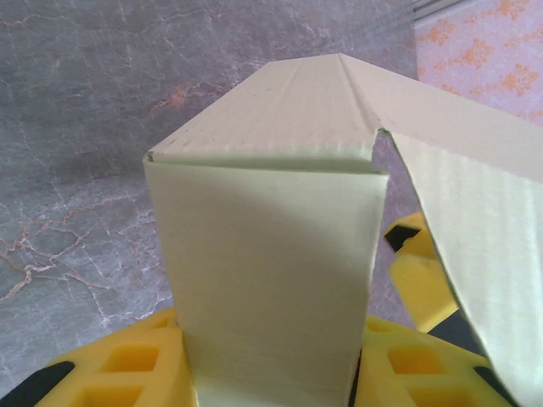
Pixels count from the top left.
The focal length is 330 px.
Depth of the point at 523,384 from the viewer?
roughly 0.051 metres

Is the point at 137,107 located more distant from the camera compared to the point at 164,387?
yes

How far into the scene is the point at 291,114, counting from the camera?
roughly 0.069 metres

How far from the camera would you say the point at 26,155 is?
roughly 0.182 metres

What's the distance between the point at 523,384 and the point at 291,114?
roughly 0.060 metres

